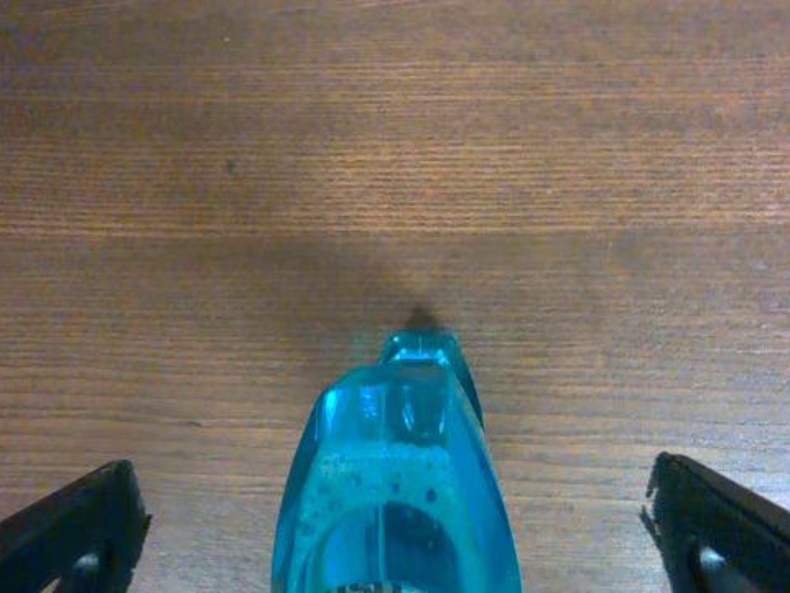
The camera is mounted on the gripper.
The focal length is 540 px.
The teal Listerine mouthwash bottle is located 25mm from the end effector's fingertips.
